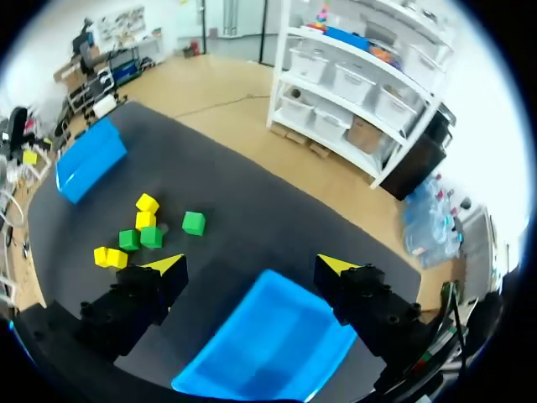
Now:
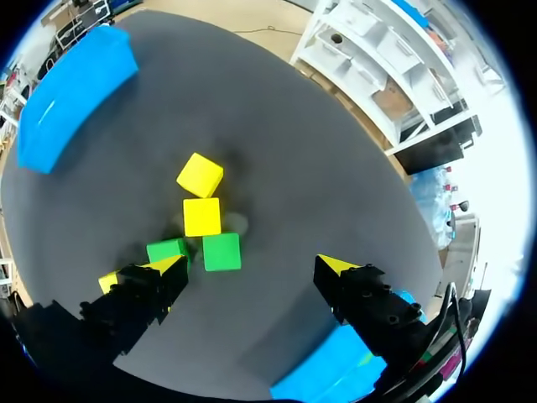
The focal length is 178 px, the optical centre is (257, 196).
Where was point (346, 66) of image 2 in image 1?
[313, 117]
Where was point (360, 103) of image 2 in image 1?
[334, 148]
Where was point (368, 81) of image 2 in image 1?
[334, 124]
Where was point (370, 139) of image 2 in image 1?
[261, 173]
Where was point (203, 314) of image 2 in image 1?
hidden
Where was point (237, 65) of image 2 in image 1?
[178, 148]
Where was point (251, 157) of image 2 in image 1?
[175, 197]
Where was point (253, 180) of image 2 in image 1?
[175, 208]
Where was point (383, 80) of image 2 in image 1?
[348, 118]
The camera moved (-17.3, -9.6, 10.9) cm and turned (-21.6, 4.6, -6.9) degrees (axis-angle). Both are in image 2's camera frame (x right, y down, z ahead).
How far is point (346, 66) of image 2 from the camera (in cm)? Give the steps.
Same point in image 1: (313, 117)
Lens distortion: too large to triangulate
Depth ≈ 89.7 cm
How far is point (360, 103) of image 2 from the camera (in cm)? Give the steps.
Same point in image 1: (334, 148)
Lens distortion: too large to triangulate
Depth ≈ 100.8 cm
